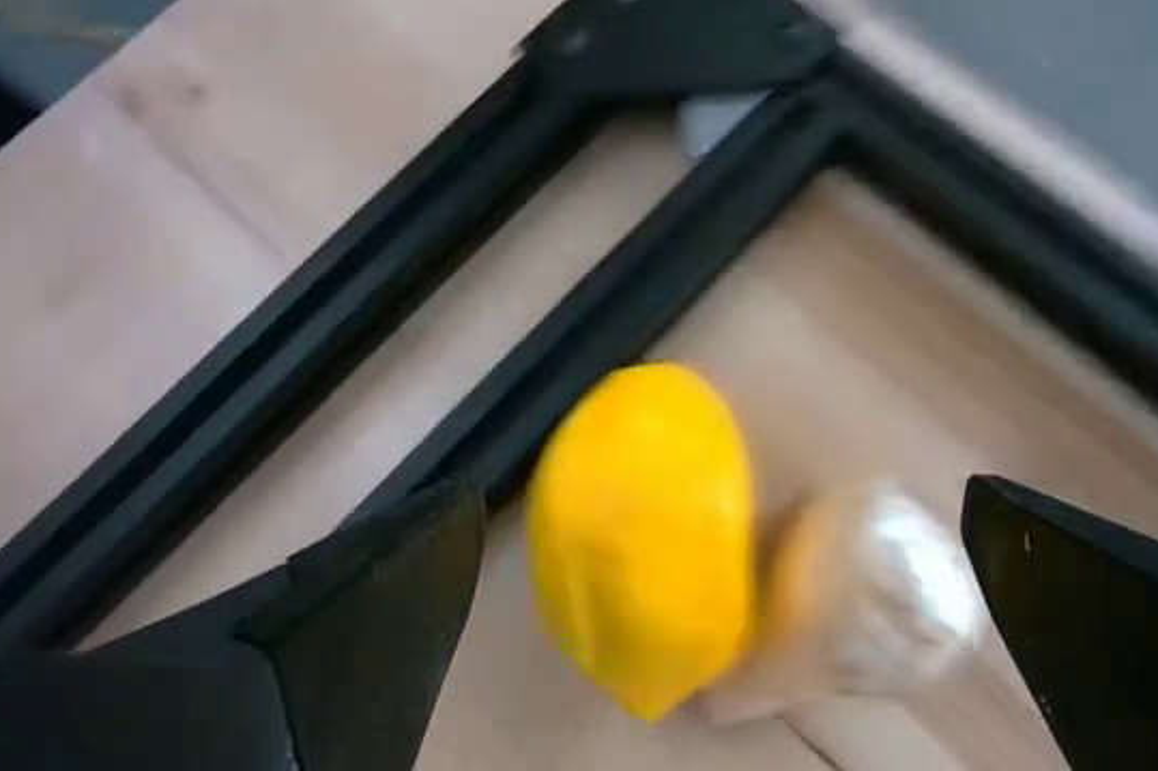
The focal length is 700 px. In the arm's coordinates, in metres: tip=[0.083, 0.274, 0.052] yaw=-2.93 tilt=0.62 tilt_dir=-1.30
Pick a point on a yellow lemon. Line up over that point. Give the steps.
Yellow lemon: pixel (645, 533)
Spot straight below the gripper: (727, 523)
Gap right in the image ~ -0.015 m
Gap up in the image ~ -0.002 m
Image right, in the arm's axes = (cos(yaw), sin(yaw)) = (cos(-2.93), sin(-2.93)) = (-0.978, -0.210)
Image up, in the arm's axes = (-sin(yaw), cos(yaw)) = (0.210, -0.978)
Move = gap right * image right + gap up * image up = -0.015 * (-0.978, -0.210) + (-0.002) * (0.210, -0.978) = (0.014, 0.005) m
Target = tip + move = (0.083, 0.274) + (0.014, 0.005) = (0.097, 0.279) m
Length of the move = sqrt(0.014**2 + 0.005**2) = 0.015 m
Lined up to begin with (within 0.02 m)? 0.015 < 0.02, so yes
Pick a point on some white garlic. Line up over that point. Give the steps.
White garlic: pixel (890, 589)
Spot straight below the gripper: (727, 523)
Gap right in the image ~ 0.031 m
Gap up in the image ~ -0.013 m
Image right, in the arm's axes = (cos(yaw), sin(yaw)) = (cos(-2.93), sin(-2.93)) = (-0.978, -0.210)
Image up, in the arm's axes = (-sin(yaw), cos(yaw)) = (0.210, -0.978)
Move = gap right * image right + gap up * image up = 0.031 * (-0.978, -0.210) + (-0.013) * (0.210, -0.978) = (-0.033, 0.006) m
Target = tip + move = (0.083, 0.274) + (-0.033, 0.006) = (0.050, 0.280) m
Length of the move = sqrt((-0.033)**2 + 0.006**2) = 0.034 m
Lined up to begin with (within 0.02 m)? 0.034 >= 0.02, so no
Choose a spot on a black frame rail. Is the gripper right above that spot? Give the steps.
Black frame rail: pixel (649, 269)
Spot straight below the gripper: (727, 523)
Gap right in the image ~ -0.017 m
Gap up in the image ~ 0.061 m
Image right, in the arm's axes = (cos(yaw), sin(yaw)) = (cos(-2.93), sin(-2.93)) = (-0.978, -0.210)
Image up, in the arm's axes = (-sin(yaw), cos(yaw)) = (0.210, -0.978)
Move = gap right * image right + gap up * image up = -0.017 * (-0.978, -0.210) + 0.061 * (0.210, -0.978) = (0.029, -0.056) m
Target = tip + move = (0.083, 0.274) + (0.029, -0.056) = (0.112, 0.218) m
Length of the move = sqrt(0.029**2 + (-0.056)**2) = 0.063 m
Lined up (within 0.02 m)? 0.063 >= 0.02, so no
